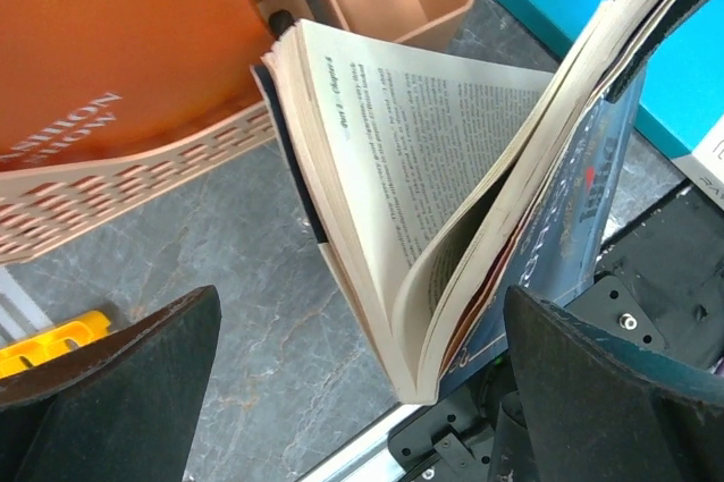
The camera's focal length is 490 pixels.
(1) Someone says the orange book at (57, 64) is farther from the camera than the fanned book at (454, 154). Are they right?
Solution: no
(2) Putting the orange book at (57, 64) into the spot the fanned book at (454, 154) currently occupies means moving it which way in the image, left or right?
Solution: right
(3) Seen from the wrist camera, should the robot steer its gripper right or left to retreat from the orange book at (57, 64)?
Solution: right
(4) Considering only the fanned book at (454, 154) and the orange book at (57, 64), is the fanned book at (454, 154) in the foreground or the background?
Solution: the background
